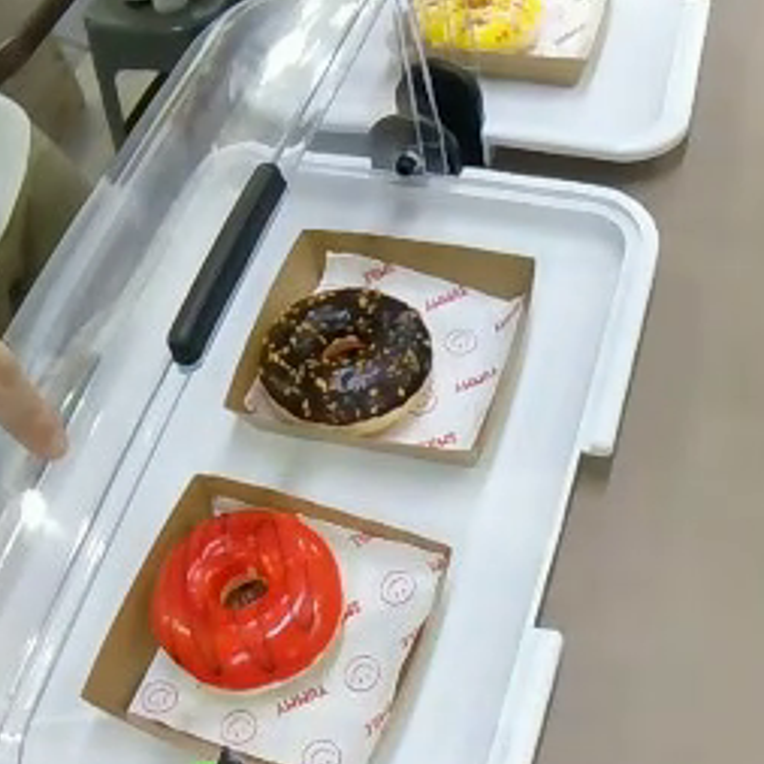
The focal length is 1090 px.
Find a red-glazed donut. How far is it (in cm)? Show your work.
Position in the image: (252, 587)
Edges: (152, 600), (342, 600)
Size in the image = 342 - 152 = 190 px
Physical size ~ 9.1 cm
Depth = focal length * physical size / size in the image = 1090 * 9.1 / 190 = 52.2 cm
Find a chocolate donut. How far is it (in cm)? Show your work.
Position in the image: (351, 354)
Edges: (263, 341), (429, 374)
Size in the image = sqrt((429 - 263)**2 + (374 - 341)**2) = 169 px
Physical size ~ 9.1 cm
Depth = focal length * physical size / size in the image = 1090 * 9.1 / 169 = 58.7 cm
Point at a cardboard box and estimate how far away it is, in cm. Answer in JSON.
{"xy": [499, 273], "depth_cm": 61.0}
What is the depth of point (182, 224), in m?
0.438
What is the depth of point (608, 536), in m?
0.545
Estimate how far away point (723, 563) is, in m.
0.532
